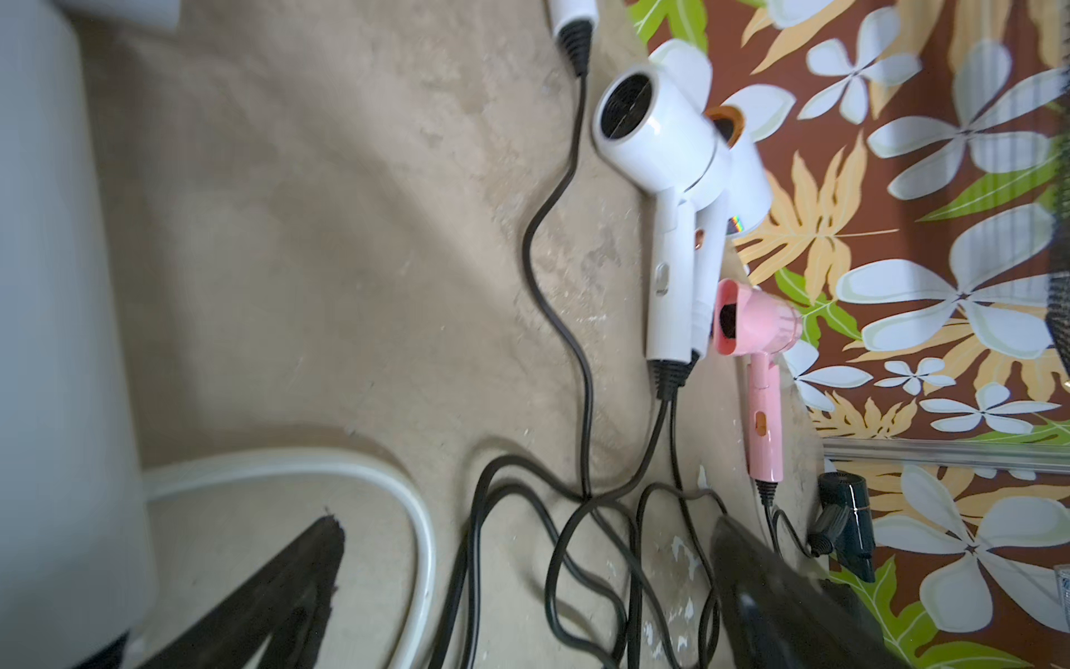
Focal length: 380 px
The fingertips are 7.7 cm off the table.
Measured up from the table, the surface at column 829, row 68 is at 13.5 cm.
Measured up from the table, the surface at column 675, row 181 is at 4.0 cm.
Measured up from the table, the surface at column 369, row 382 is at 0.0 cm.
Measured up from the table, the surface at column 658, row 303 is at 1.9 cm.
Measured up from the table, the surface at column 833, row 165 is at 11.9 cm.
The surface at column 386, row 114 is 0.0 cm above the table.
